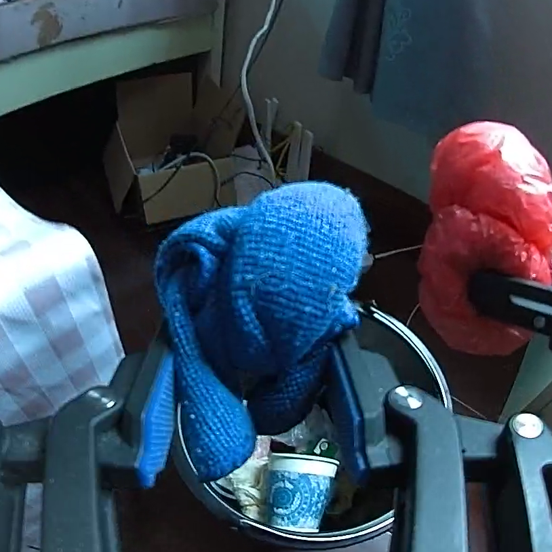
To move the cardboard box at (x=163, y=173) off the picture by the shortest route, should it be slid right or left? Left
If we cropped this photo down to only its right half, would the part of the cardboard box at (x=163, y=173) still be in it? No
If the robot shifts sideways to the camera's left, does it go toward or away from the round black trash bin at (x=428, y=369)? Away from
